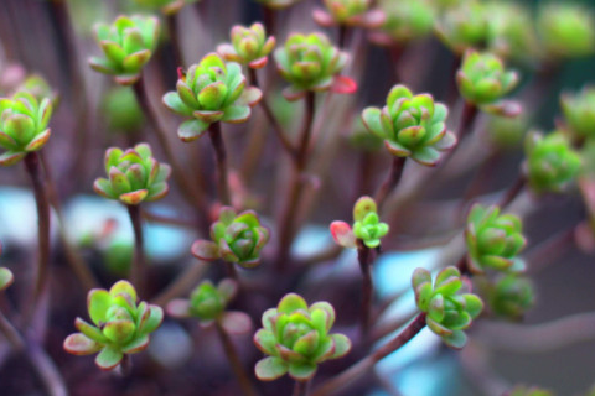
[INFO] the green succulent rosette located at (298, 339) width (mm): 14
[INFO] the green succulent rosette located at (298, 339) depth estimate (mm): 161
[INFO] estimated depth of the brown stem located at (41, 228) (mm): 186
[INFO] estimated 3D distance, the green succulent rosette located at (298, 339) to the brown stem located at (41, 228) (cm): 5.0
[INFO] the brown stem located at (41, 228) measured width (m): 0.002
